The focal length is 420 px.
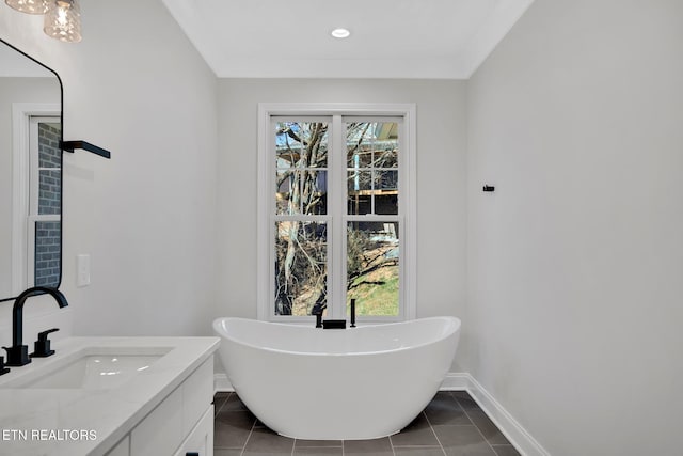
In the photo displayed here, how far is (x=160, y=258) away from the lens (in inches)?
91.9

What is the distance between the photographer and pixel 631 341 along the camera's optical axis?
1.53m

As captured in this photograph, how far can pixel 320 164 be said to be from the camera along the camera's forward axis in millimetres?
3551

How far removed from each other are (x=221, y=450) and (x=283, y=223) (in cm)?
173

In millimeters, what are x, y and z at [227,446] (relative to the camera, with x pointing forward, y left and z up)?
(2445, 654, -1259)

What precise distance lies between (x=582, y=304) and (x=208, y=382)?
1.55m

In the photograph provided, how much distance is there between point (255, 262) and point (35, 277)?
6.73 feet

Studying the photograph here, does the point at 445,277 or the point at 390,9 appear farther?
the point at 445,277

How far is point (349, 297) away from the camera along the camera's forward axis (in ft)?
11.5

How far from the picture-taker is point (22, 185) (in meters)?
1.29

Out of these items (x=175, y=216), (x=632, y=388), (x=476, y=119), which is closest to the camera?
(x=632, y=388)

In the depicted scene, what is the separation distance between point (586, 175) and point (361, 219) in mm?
1931

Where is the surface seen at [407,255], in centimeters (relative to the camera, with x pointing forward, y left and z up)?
(344, -53, -22)

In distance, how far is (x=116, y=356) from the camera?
1381 mm

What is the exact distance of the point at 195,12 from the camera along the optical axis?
2.72 metres

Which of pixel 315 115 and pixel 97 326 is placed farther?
pixel 315 115

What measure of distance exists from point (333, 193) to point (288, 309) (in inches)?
40.2

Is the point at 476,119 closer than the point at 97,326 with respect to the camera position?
No

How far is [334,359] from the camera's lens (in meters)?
2.38

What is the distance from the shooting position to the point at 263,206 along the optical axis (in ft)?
11.1

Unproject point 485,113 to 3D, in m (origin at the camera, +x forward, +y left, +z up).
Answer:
(3.04, -1.03, 0.82)

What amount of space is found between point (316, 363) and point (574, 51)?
2.01 meters

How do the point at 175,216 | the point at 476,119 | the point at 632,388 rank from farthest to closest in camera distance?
the point at 476,119 → the point at 175,216 → the point at 632,388
